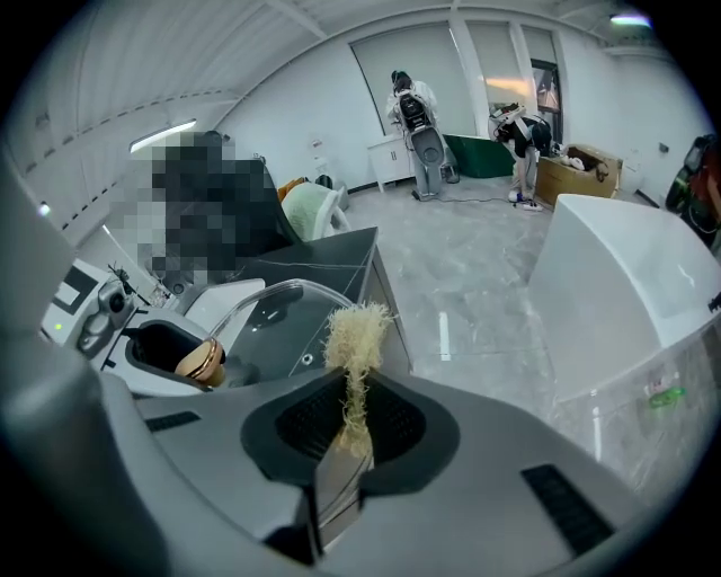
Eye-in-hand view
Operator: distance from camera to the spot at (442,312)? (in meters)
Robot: 0.918 m or so.
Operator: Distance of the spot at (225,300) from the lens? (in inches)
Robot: I'd estimate 13.6 in.
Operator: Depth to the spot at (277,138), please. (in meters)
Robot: Roughly 2.341 m from the viewpoint.
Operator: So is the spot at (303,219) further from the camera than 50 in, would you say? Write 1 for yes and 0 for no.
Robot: 0
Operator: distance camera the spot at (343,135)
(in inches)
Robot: It's about 89.9 in away.
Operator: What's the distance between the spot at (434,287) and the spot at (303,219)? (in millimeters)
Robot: They're about 882 mm apart.
